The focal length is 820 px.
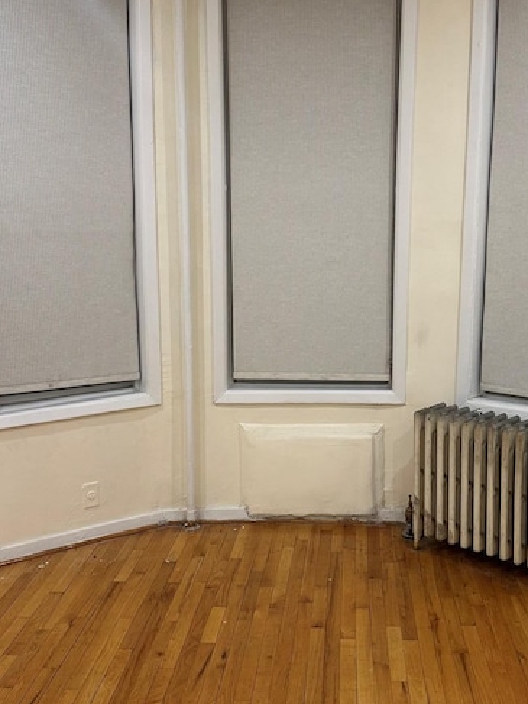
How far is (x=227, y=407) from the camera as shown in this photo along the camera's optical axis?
13.5ft

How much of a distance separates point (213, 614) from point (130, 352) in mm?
1368

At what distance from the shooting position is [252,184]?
3.98m

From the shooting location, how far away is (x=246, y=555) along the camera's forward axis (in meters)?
3.79

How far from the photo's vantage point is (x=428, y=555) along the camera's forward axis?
3.75m

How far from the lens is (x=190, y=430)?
13.4ft

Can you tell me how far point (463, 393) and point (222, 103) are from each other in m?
1.81

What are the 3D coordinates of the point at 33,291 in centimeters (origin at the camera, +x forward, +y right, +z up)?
(374, -103, 27)

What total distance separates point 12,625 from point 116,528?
0.89 m

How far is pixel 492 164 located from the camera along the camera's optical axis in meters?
3.74

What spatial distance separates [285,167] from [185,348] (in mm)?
1002

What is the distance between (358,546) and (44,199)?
2.15 meters

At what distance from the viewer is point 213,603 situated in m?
3.36

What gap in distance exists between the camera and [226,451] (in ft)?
13.6

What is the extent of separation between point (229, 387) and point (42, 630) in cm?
147

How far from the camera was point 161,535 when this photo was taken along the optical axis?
405cm

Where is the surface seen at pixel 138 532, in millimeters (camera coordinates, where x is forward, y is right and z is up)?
(4091, -620, -894)

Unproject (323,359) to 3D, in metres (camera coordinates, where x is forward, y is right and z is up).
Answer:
(4.08, 0.30, -0.04)
